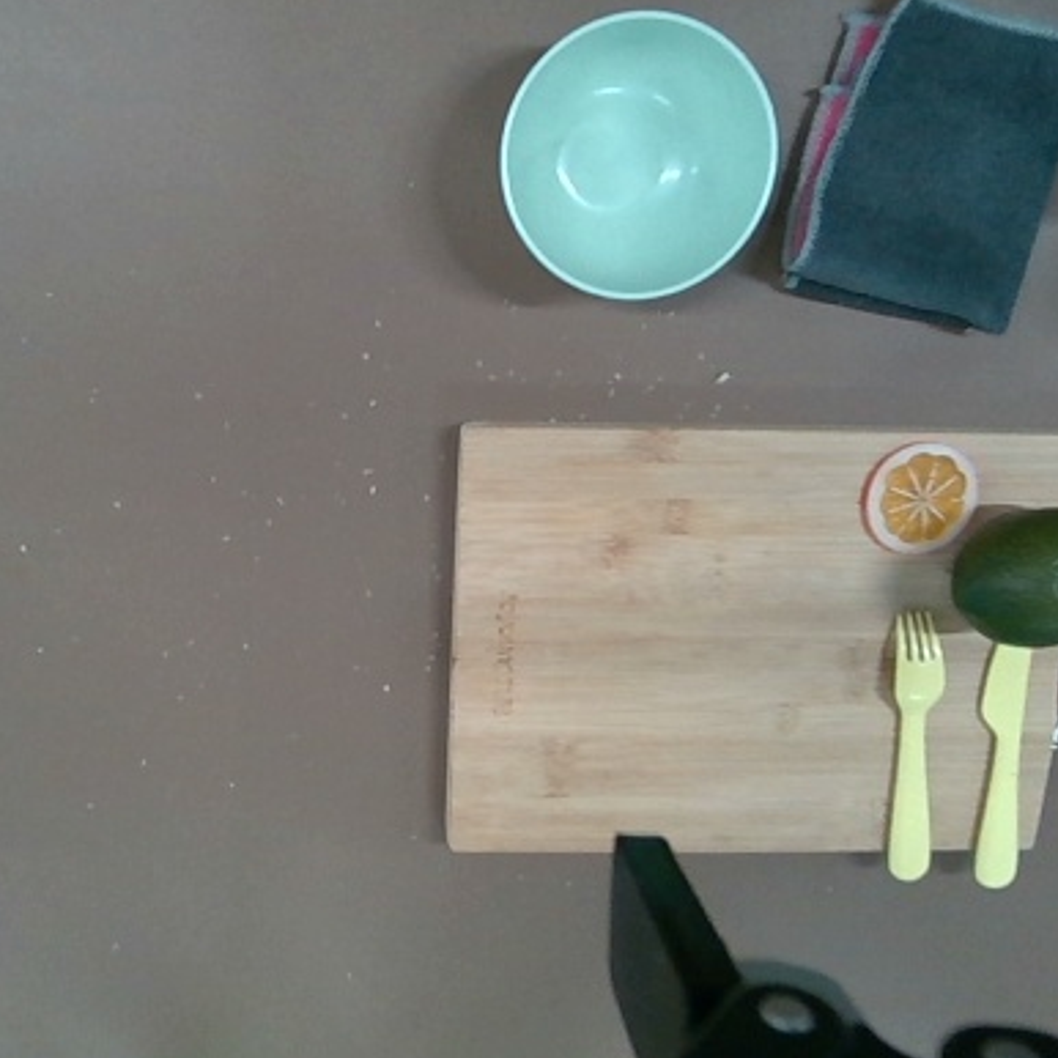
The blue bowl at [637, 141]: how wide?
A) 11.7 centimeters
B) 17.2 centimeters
A) 11.7 centimeters
